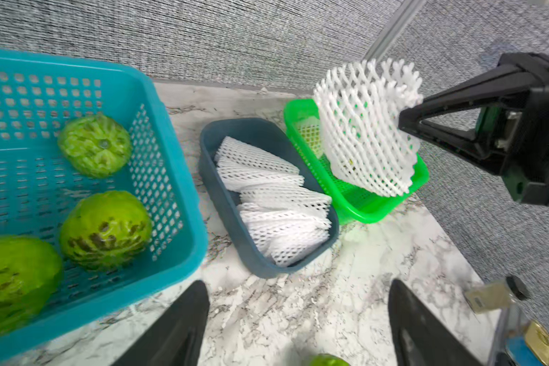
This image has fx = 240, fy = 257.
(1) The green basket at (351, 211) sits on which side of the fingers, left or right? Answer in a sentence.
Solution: The lateral correction needed for the green basket at (351, 211) is to the right.
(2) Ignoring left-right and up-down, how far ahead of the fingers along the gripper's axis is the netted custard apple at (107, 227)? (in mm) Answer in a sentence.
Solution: The axial distance from the jaws to the netted custard apple at (107, 227) is 103 millimetres.
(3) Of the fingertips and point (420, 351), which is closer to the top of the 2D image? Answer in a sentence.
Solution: The fingertips are closer to the top edge than point (420, 351).
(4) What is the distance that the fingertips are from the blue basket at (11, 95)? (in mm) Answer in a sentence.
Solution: Measured at the fingertips, my distance to the blue basket at (11, 95) is 352 millimetres.
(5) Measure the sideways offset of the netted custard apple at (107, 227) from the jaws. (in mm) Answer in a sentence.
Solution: Lining my fingers up with the netted custard apple at (107, 227) takes a sideways move of 168 millimetres to the left.
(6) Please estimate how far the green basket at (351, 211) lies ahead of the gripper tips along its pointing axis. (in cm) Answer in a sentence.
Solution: Looking down the gripper's axis, the fingertips are behind the green basket at (351, 211) by 23.1 centimetres.
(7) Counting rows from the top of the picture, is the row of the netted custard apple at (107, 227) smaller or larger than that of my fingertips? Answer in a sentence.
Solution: The row number is smaller for the netted custard apple at (107, 227).
